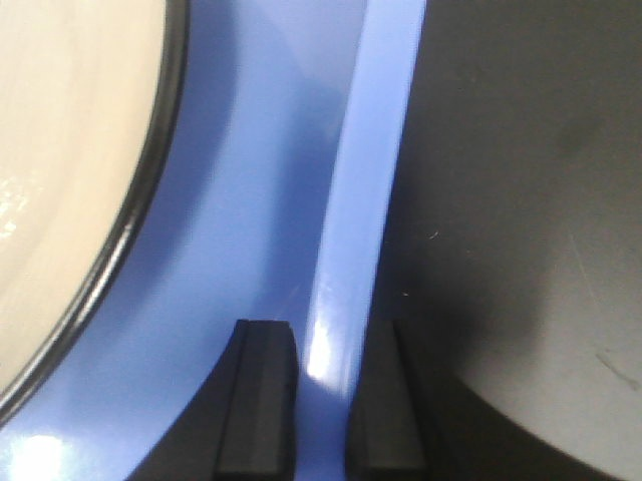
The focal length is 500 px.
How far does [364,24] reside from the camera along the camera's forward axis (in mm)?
102

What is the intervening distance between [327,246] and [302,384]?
0.089 ft

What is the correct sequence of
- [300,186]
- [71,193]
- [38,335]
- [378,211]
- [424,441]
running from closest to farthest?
[424,441], [378,211], [38,335], [71,193], [300,186]

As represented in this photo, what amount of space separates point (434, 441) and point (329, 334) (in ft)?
0.103

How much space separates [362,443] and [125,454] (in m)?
0.160

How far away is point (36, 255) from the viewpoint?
15.0 cm

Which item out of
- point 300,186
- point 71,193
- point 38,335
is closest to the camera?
point 38,335

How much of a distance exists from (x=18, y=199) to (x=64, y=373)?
80 mm

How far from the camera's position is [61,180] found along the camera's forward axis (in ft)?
0.517

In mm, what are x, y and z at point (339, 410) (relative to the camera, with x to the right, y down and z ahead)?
(4, 35, 95)

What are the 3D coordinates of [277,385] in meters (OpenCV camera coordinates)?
(-0.007, 0.027, 0.084)

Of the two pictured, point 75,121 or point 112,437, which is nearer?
point 75,121

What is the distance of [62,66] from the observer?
169 mm

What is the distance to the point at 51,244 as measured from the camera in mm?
147

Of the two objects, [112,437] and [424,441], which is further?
[112,437]

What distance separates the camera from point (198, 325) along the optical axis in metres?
0.192

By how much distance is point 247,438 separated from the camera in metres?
0.073

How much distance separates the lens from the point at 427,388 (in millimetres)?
79

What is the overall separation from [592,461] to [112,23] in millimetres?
207

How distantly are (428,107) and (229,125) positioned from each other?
0.068 metres

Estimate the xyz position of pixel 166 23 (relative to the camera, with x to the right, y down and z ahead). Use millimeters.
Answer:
(-34, -45, 112)

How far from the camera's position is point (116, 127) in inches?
5.81
